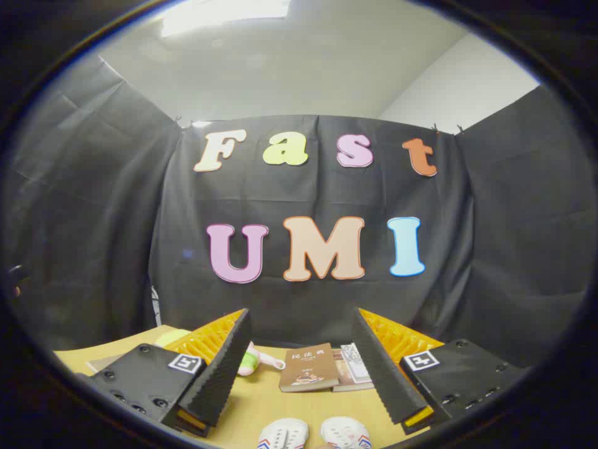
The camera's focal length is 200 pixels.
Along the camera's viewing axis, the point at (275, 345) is 82.4 centimeters out.
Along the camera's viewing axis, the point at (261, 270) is 93.4 centimeters out.
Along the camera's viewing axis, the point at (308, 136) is 111.5 centimeters out.
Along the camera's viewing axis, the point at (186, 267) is 94.1 centimeters out.
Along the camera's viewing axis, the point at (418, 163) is 102.5 centimeters out.
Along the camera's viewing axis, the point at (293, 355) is 58.7 centimeters out.
